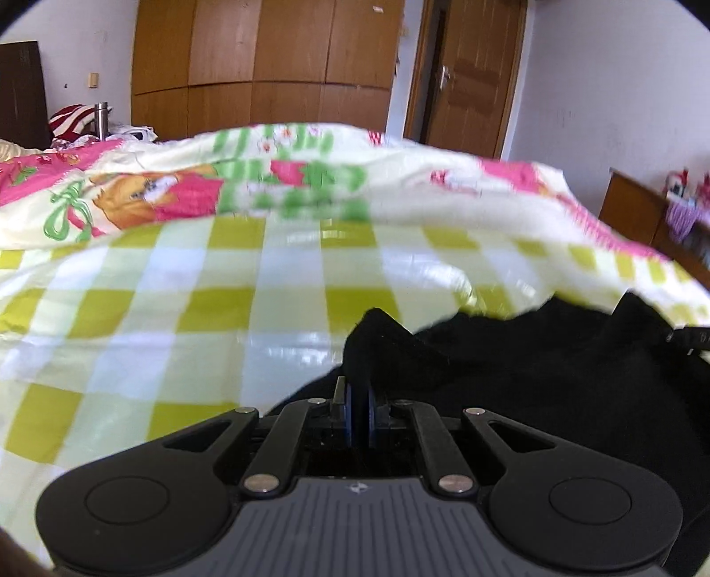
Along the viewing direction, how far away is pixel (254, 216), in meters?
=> Approximately 0.329 m.
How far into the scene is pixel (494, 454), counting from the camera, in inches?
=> 2.7 in, roughly.
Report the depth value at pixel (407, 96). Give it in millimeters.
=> Approximately 2157 mm.
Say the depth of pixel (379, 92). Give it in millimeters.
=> About 1701 mm from the camera.
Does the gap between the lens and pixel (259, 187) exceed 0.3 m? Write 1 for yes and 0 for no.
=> 1
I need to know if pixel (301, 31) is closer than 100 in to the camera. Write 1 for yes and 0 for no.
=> 1
